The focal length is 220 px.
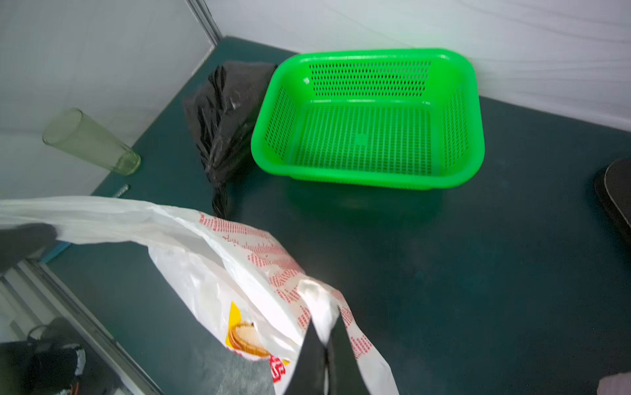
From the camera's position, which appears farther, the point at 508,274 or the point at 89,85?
the point at 89,85

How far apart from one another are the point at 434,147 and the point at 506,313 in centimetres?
28.0

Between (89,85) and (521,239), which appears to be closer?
(521,239)

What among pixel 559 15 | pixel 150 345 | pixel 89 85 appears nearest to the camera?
pixel 559 15

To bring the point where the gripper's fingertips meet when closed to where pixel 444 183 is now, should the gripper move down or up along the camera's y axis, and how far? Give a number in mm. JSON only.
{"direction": "up", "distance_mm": 65}

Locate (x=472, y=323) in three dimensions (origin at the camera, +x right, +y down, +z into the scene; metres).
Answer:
(0.228, 0.178, 0.329)

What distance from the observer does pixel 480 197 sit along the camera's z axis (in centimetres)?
39.9

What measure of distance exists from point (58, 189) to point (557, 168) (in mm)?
1037

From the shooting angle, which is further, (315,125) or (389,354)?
(315,125)

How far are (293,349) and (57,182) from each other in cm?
71.9

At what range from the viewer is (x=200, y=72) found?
2.210 ft

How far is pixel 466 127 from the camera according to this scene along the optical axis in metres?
0.36

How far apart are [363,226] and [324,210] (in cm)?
8.1

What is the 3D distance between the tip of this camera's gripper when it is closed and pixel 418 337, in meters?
0.32

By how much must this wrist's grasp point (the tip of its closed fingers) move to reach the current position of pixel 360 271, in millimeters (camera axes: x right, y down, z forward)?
(71, 74, 287)

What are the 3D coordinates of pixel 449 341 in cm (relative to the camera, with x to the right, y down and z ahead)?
(19.2, 20.1, 32.5)

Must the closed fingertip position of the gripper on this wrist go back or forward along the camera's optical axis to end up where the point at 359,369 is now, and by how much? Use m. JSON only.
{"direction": "back", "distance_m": 0.029}

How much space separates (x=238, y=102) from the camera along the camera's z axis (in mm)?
439

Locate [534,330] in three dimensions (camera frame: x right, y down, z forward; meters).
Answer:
(0.306, 0.181, 0.314)

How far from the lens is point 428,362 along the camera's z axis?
0.32 meters

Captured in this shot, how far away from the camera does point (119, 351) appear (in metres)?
0.39

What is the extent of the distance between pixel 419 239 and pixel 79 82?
0.78m

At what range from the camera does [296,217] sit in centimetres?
44.1

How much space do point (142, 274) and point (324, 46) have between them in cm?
62.8

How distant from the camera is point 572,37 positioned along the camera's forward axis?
0.34m

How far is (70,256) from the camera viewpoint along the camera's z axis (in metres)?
0.49

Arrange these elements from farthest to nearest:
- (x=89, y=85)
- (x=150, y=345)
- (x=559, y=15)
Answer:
(x=89, y=85), (x=150, y=345), (x=559, y=15)
